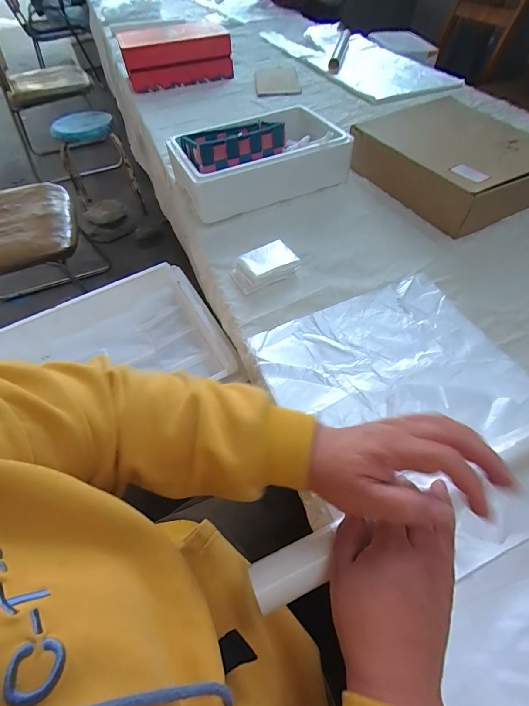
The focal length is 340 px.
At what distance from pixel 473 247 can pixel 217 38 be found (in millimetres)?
977

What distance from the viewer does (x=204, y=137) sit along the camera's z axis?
67.5 cm

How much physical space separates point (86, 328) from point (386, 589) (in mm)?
657

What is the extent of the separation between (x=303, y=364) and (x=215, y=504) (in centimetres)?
22.8

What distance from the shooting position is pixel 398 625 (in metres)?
0.234

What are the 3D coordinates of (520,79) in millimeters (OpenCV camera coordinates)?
(1053, -1121, 1412)

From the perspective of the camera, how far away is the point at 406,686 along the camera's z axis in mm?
218

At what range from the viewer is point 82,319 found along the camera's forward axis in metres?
0.676

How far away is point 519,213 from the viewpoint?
61.2cm

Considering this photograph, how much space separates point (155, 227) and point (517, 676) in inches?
63.76

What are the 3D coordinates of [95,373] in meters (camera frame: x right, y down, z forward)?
(-0.148, 0.018, 0.301)

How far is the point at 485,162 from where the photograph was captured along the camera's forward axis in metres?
0.568

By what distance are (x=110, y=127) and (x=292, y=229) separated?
4.260 feet

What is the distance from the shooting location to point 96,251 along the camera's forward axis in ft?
4.829

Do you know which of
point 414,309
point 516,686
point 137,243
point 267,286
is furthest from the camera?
point 137,243

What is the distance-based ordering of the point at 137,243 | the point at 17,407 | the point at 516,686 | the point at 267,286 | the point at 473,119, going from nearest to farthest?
the point at 17,407, the point at 516,686, the point at 267,286, the point at 473,119, the point at 137,243

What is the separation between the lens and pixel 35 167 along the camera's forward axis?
77.79 inches

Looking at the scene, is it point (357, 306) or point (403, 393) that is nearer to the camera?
point (403, 393)

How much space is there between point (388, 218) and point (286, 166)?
208mm

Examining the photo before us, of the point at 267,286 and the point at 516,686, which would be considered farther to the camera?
the point at 267,286

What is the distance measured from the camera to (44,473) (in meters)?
0.204

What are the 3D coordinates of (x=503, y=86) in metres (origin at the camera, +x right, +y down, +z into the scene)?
(0.981, -1.092, 1.411)

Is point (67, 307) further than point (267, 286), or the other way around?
point (67, 307)
